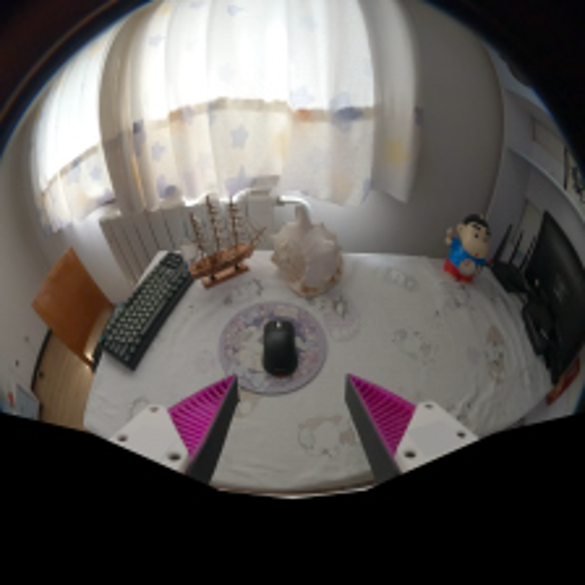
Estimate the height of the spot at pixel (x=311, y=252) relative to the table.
Its height is 0.102 meters.
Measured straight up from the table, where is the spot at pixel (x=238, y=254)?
Its height is 0.061 meters.
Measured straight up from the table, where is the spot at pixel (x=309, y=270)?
Its height is 0.062 meters.
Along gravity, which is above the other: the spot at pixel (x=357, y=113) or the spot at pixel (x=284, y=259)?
The spot at pixel (x=357, y=113) is higher.
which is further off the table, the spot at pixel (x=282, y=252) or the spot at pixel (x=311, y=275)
The spot at pixel (x=282, y=252) is higher.
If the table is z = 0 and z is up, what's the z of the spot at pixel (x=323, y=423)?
It's 0.000 meters up.
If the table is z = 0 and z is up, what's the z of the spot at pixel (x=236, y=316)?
Its height is 0.000 meters.
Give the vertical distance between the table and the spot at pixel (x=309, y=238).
Its height is 0.123 meters.
